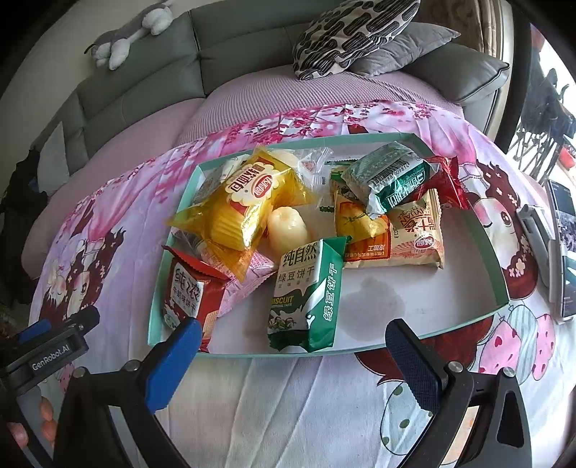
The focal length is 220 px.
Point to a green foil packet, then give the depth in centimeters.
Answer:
(390,176), 14.0 centimeters

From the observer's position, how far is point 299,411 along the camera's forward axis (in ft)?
0.418

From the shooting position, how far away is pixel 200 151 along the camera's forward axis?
1.101ft

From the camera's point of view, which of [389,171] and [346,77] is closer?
[389,171]

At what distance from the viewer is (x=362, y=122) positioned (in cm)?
30.2

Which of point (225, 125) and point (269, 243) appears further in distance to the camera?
point (225, 125)

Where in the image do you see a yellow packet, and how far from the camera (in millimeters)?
(241, 202), 136 millimeters

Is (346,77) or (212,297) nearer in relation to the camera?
(212,297)

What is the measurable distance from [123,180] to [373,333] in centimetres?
51.8

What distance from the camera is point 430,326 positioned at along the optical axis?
13.8 centimetres

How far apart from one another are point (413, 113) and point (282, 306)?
1.338ft

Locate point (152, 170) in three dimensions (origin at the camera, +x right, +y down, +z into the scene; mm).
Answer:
(-266, -159, 342)

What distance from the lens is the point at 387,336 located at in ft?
0.332

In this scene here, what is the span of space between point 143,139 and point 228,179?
0.658 m

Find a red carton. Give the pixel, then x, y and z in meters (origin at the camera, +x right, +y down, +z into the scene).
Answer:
(187, 295), at (-0.071, 0.028, 0.138)

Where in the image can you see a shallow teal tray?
[499,284]

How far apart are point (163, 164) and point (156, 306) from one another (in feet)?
1.012

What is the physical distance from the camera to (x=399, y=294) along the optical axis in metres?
0.157

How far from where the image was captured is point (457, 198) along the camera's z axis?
0.145m

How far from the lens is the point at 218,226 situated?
0.137m

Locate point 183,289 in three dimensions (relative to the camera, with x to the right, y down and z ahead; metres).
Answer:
(-0.076, 0.025, 0.140)

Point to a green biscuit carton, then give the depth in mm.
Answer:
(306, 295), 132 mm
